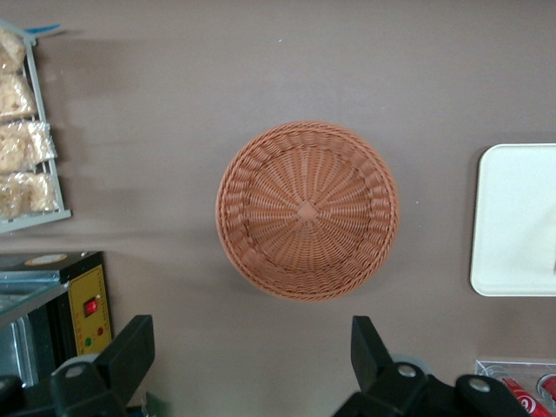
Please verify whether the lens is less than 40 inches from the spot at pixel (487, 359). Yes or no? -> yes
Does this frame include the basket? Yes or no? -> yes
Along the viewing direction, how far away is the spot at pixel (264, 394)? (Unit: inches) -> Looks like 25.9 inches.
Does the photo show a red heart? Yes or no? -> no
